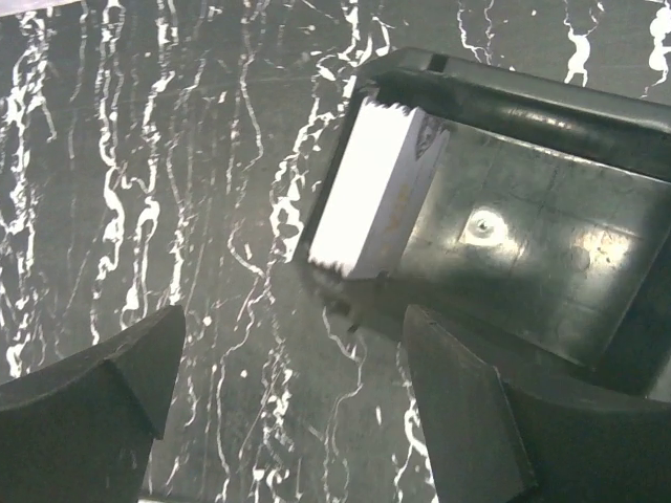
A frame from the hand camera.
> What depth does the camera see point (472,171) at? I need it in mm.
263
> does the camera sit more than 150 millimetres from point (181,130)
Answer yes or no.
Yes
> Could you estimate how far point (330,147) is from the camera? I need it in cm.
29.6
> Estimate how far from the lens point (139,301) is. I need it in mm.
367
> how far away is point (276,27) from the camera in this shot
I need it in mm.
310
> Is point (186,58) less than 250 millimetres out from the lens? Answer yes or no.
No
